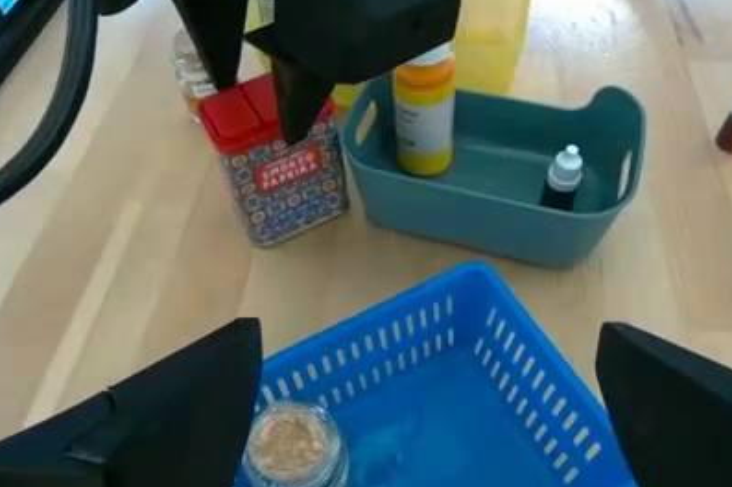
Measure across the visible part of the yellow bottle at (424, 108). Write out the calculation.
Real size ~ 3.3 cm
Opposite edges: (395, 108), (452, 108)
Size in the image = 452 - 395 = 57 px
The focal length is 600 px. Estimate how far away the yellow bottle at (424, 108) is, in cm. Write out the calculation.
Depth = focal length * real size / size in the image = 600 * 3.3 / 57 = 34.7 cm
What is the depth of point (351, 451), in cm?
27.6
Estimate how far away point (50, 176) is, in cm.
40.1
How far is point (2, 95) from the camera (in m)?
0.459
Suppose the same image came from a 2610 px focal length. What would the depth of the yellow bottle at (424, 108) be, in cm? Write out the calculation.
Depth = focal length * real size / size in the image = 2610 * 3.3 / 57 = 151.1 cm
